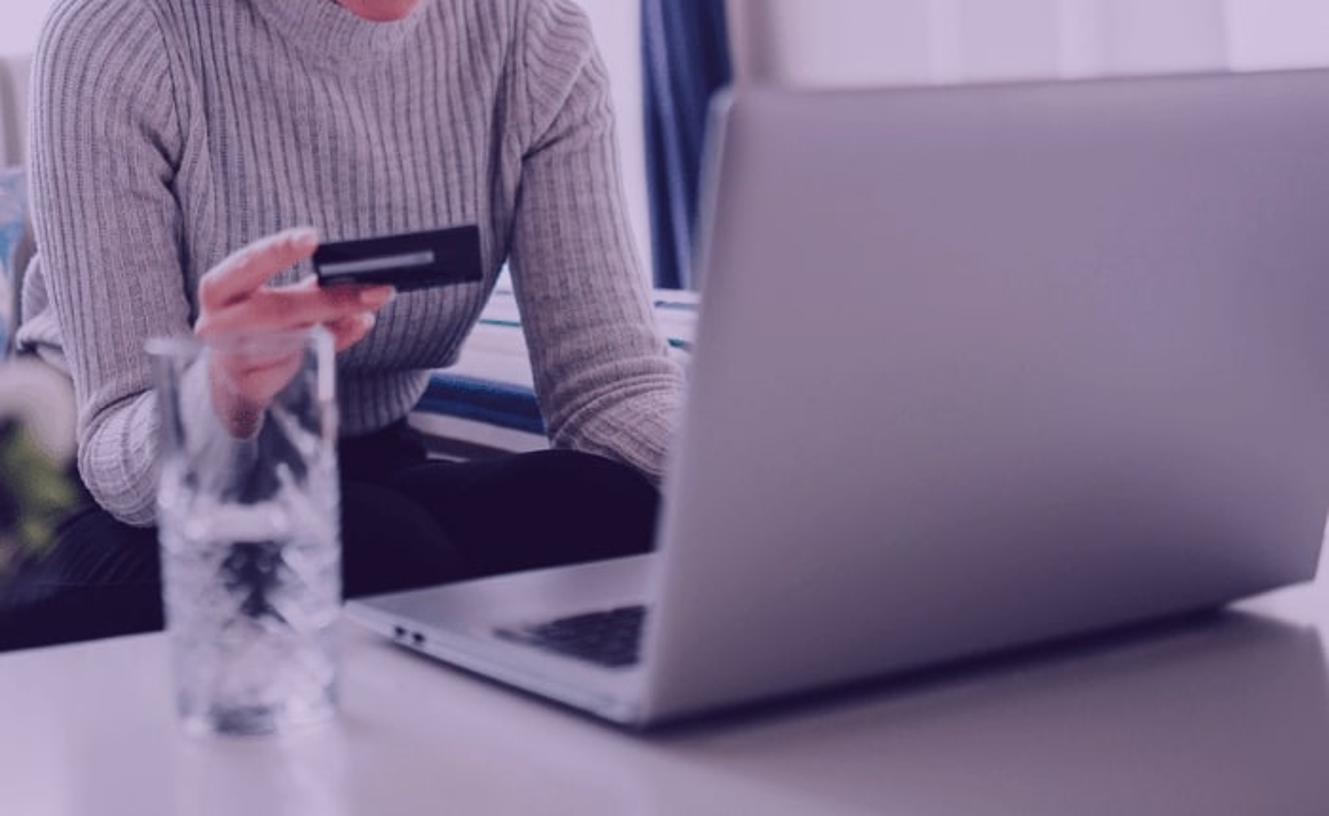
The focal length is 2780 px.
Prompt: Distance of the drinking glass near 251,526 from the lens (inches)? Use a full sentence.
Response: Seen from the camera, the drinking glass near 251,526 lies at a depth of 46.6 in.

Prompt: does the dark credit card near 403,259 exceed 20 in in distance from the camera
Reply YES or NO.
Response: YES

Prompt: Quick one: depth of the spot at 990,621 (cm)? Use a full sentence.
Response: The spot at 990,621 lies at roughly 120.4 cm from the camera.

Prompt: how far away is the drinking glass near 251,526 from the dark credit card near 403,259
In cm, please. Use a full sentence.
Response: The 3D distance between the dark credit card near 403,259 and the drinking glass near 251,526 comes to 16.0 cm.

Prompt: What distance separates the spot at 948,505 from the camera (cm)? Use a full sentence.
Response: The spot at 948,505 lies at roughly 115.6 cm from the camera.

